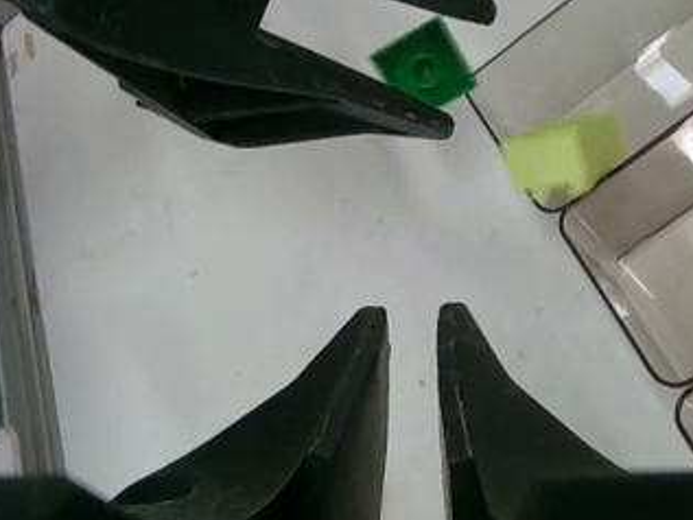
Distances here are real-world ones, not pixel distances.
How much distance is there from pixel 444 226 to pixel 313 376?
11.91 inches

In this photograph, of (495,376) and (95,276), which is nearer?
(495,376)

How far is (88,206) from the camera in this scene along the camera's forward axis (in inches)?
22.46

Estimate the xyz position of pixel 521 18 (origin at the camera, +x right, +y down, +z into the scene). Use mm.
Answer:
(87, -121, 419)

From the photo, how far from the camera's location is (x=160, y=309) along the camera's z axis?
0.501m

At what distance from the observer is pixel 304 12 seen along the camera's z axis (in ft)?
1.681

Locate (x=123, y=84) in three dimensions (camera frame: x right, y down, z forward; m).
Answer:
(-0.061, -0.049, 0.243)

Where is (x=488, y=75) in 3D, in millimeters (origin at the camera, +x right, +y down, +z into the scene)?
(59, -76, 350)

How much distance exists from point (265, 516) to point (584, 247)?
28.6 centimetres

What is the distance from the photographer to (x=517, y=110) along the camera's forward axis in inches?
14.85

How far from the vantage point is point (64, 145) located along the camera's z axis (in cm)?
60.9

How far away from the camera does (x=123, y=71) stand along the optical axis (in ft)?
0.779

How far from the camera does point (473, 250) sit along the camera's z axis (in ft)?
1.292

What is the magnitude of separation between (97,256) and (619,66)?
33.5 centimetres

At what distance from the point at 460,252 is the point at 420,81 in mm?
148

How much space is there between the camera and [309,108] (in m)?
0.267

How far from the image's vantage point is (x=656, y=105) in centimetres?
36.3

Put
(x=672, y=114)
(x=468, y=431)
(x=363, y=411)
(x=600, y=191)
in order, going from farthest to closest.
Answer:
(x=672, y=114)
(x=600, y=191)
(x=363, y=411)
(x=468, y=431)

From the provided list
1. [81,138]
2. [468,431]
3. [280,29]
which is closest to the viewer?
[468,431]

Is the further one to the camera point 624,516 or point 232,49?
point 232,49

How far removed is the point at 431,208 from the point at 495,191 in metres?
0.034

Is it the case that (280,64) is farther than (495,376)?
Yes

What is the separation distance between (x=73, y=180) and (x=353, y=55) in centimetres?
22.3
